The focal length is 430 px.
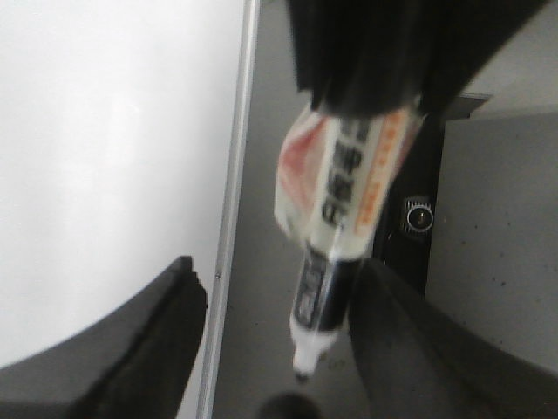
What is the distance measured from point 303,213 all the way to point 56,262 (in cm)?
22.4

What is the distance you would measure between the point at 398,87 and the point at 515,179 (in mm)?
572

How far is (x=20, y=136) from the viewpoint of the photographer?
0.250 meters

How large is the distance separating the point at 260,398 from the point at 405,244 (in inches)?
18.92

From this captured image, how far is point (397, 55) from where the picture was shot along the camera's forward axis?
8.4 cm

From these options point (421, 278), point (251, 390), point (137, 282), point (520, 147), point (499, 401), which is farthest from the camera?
point (251, 390)

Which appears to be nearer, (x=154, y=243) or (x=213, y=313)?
(x=154, y=243)

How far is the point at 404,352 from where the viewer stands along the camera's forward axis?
0.091 meters

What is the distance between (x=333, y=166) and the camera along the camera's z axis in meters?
0.097

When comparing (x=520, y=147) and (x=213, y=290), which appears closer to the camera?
(x=213, y=290)

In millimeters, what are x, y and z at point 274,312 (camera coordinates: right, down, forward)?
(-12, 273, 980)

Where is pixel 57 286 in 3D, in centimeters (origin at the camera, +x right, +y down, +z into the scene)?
(-14.2, 6.1, 27.8)

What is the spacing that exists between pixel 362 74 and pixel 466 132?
2.320 ft

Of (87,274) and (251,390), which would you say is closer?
(87,274)

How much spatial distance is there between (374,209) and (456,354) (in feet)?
0.116

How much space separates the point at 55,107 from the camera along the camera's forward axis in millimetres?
262

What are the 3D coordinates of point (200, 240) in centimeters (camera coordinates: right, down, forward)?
(-6.6, 4.1, 35.9)

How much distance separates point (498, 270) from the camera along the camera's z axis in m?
0.590

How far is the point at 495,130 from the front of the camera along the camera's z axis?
25.15 inches

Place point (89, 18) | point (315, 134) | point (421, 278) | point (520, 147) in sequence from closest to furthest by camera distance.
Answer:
1. point (315, 134)
2. point (89, 18)
3. point (520, 147)
4. point (421, 278)

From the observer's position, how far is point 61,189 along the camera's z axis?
0.271 m

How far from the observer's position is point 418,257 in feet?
2.694
